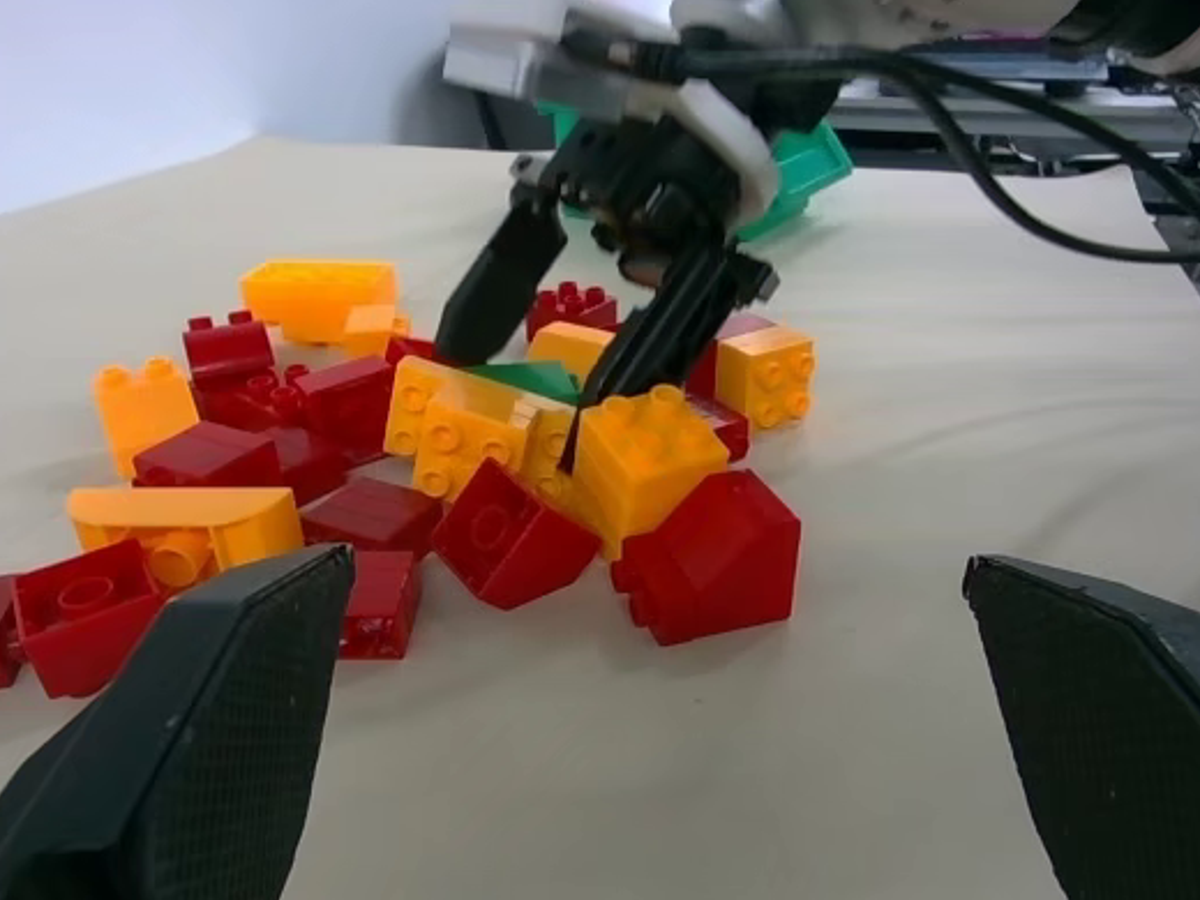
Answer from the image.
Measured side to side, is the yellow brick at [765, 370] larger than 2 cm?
Yes.
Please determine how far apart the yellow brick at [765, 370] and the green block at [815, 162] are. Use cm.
25.6
